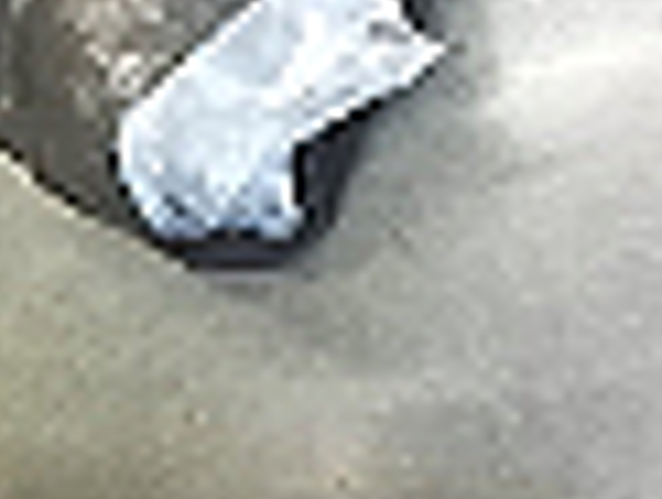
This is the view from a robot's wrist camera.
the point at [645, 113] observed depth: 67cm
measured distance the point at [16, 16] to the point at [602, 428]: 46cm
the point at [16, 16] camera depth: 64cm
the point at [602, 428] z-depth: 64cm
